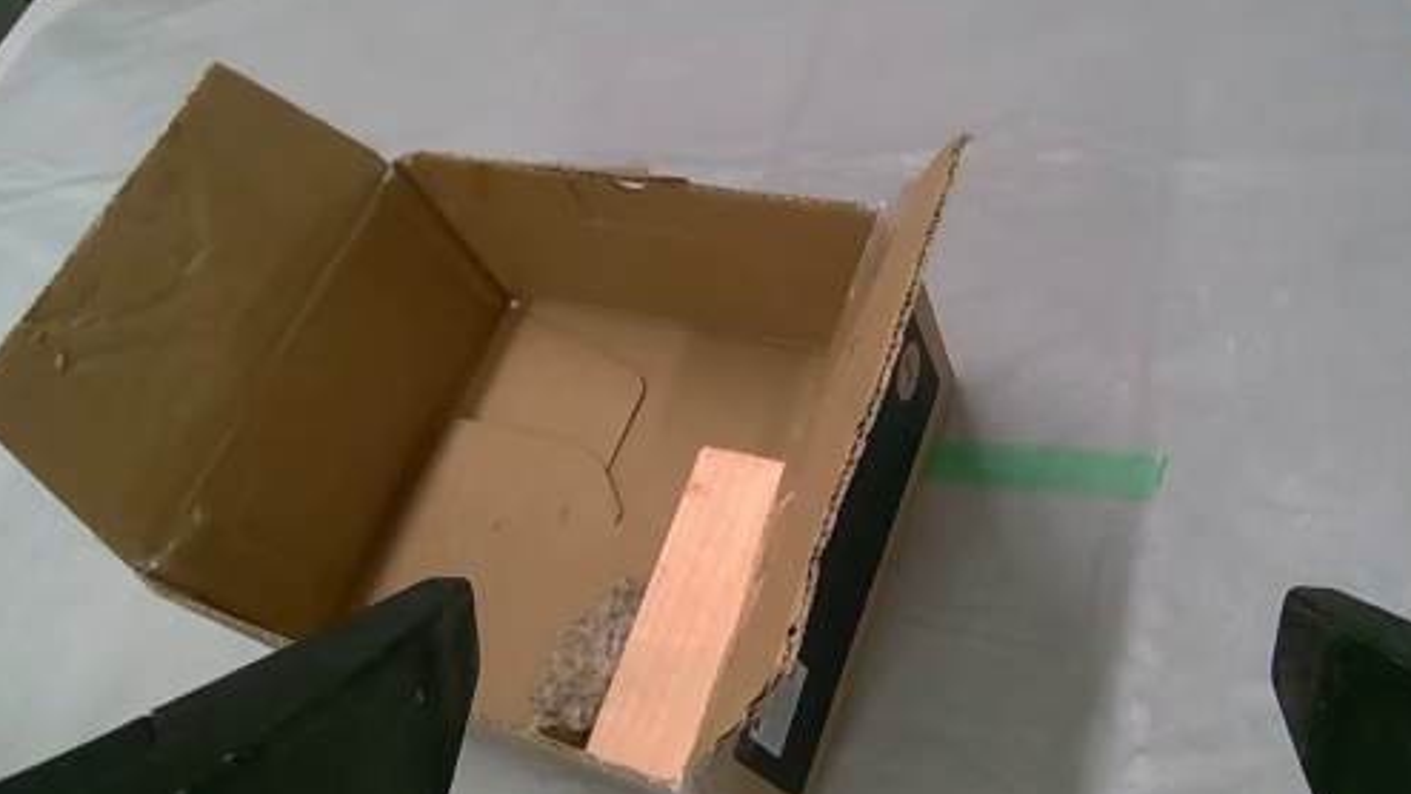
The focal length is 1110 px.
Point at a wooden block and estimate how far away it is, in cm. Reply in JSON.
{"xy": [689, 609], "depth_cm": 39.5}
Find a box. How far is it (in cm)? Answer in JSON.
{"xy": [321, 378], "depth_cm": 45.6}
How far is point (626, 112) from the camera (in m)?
0.604
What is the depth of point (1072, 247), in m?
0.482
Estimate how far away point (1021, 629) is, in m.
0.405
